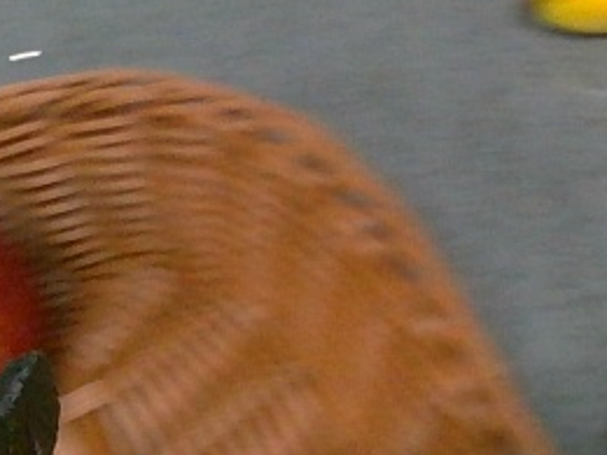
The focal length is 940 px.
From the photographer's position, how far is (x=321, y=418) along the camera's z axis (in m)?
0.264

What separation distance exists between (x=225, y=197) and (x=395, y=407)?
0.083m

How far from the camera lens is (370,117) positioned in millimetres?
338

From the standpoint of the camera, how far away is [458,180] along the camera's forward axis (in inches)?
12.43

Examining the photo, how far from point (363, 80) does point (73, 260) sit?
12.5 cm

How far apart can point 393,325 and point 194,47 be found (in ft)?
0.632

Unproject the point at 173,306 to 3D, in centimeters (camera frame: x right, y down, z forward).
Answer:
(-4.0, 2.4, 29.6)

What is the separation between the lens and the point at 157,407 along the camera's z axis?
27.9cm

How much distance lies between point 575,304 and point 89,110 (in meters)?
0.157

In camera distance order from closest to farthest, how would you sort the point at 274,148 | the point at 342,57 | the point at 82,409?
the point at 274,148
the point at 82,409
the point at 342,57

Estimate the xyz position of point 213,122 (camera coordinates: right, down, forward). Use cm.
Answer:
(-2.5, -3.0, 26.4)

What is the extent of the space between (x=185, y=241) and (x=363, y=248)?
0.081m

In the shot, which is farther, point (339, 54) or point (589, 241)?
point (339, 54)

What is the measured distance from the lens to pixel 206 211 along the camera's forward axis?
0.283 metres

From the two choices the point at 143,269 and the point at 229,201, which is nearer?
the point at 229,201

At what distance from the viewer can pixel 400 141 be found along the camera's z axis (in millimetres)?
330

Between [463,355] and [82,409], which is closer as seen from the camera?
[463,355]

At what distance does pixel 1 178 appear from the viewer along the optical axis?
0.290 metres

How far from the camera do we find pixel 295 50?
0.366 m

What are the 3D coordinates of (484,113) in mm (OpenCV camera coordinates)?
(65, -41, 331)

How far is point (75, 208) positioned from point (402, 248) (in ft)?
0.393

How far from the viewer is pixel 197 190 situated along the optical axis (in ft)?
0.919

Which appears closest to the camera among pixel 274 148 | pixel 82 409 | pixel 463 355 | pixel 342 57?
pixel 463 355
